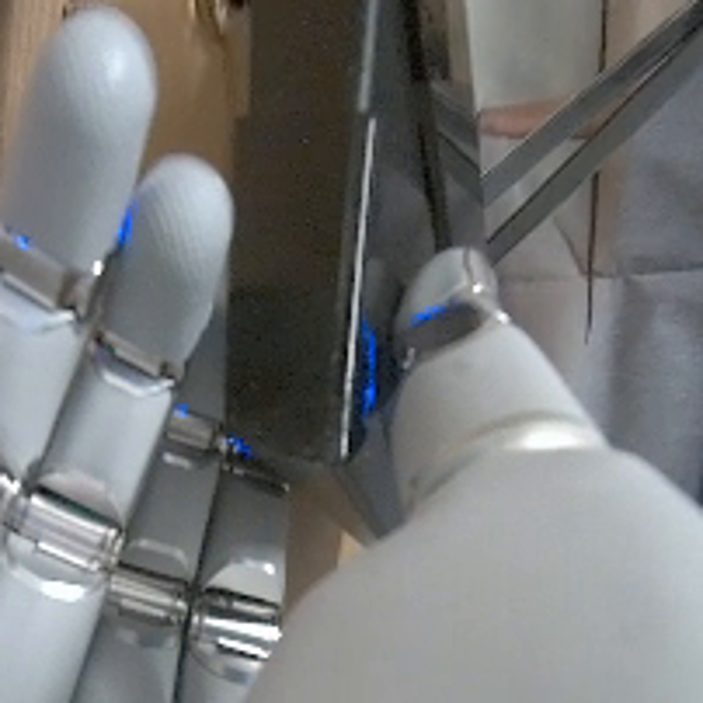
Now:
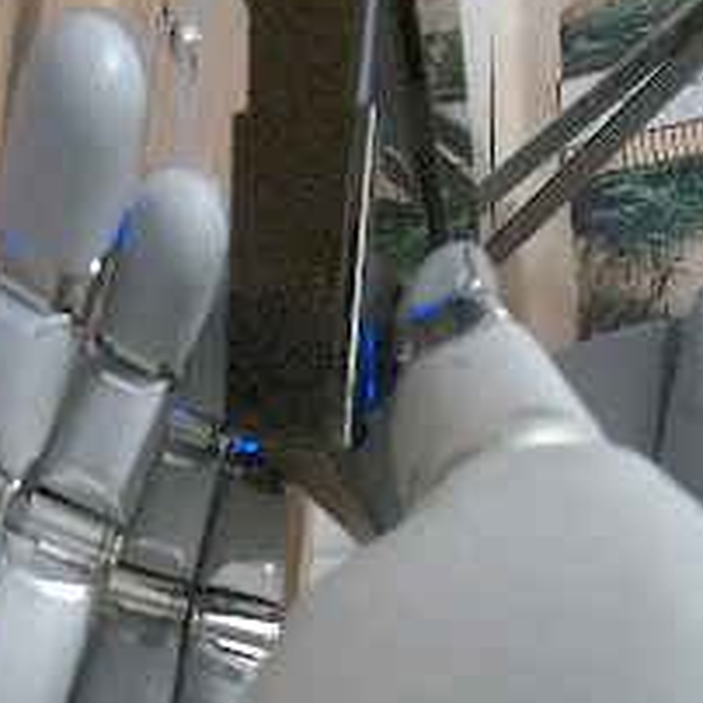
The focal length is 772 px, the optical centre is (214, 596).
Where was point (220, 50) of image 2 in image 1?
out of view
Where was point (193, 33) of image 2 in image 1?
out of view
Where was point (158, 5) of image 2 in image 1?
out of view
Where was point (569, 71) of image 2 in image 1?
out of view
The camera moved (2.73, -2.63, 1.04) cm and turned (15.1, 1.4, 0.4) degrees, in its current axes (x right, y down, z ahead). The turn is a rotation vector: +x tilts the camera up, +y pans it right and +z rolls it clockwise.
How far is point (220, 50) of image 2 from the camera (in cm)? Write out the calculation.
In image 1: out of view, so can't triangulate
Depth by eye ≈ 42.8 cm
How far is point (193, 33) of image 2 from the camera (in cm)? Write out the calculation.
In image 1: out of view, so can't triangulate
Depth by eye ≈ 38.9 cm
